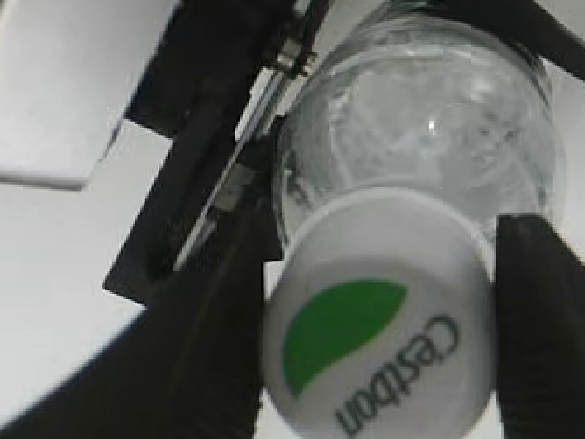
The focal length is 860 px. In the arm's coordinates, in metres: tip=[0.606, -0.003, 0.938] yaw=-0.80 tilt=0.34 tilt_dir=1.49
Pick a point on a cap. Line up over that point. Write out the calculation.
Cap: pixel (379, 350)
Where the gripper would land: (383, 281)
Error right in the image ≈ 0.006 m
Error up in the image ≈ 0.003 m
Image right, in the arm's axes = (cos(yaw), sin(yaw)) = (cos(-0.80), sin(-0.80)) = (0.697, -0.717)
Image up, in the arm's axes = (-sin(yaw), cos(yaw)) = (0.717, 0.697)
Move = error right · image right + error up · image up = 0.006 · (0.697, -0.717) + 0.003 · (0.717, 0.697) = (0.006, -0.002) m
Target = tip + move = (0.606, -0.003) + (0.006, -0.002) = (0.612, -0.005) m
Length of the move = √(0.006² + (-0.002)²) = 0.006 m
Lined up already (within 0.02 m)? 0.006 < 0.02, so yes
